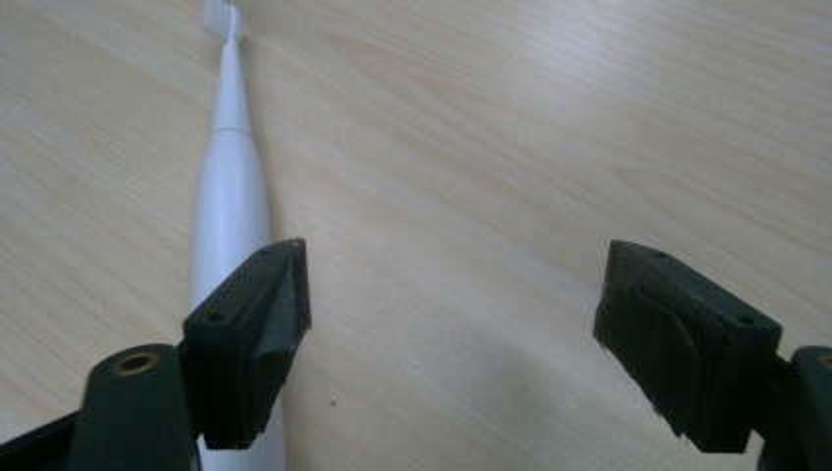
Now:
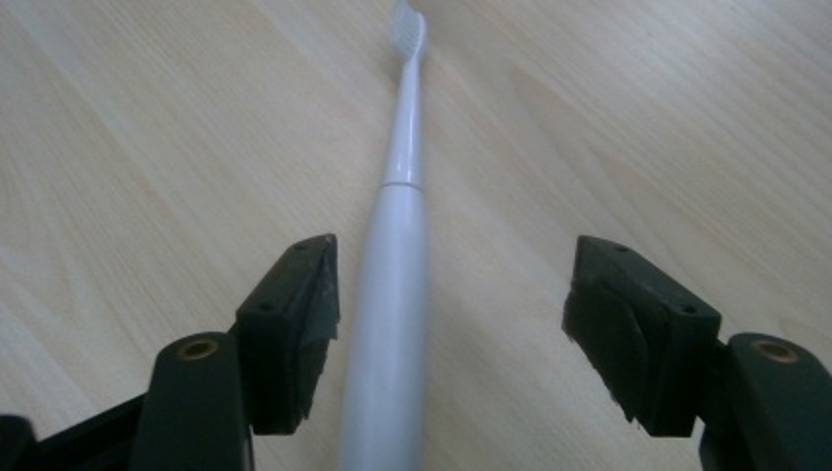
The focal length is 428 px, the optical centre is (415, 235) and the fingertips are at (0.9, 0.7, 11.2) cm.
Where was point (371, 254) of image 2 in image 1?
[204, 194]
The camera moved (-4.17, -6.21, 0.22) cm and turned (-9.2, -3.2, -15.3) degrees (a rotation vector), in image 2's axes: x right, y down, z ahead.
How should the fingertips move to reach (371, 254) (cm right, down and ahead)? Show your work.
Same point in image 1: (204, 194)
Lens distortion: small
Without the rotation = (204, 194) rotated by (9.2, 3.2, 15.3) degrees = (253, 73)
Parallax in y = 73 − 254 = -181 px
Pixels from centre = 73 − 235 = -162 px
Depth = (focal length × move down − pixels from centre × move ahead) / parallax = (428 × (-6.21) − (-162) × 0.22) / (-181) = (-2657.88 − (-35.64)) / (-181) = -2622.24 / (-181) = 14.5 cm
Right of the camera = (x − centre x) × depth / focal length = (371 − 415) × 14.5 / 428 = -1.5 cm
Down from the camera = (y − centre y) × depth / focal length = (254 − 235) × 14.5 / 428 = 0.6 cm
From the fingertips = (right, down, depth) − fingertips = (-1.5, 0.6, 14.5) − (0.9, 0.7, 11.2) = (-2.4, -0.1, 3.3) cm
Would closing now pinch that exact spot? no
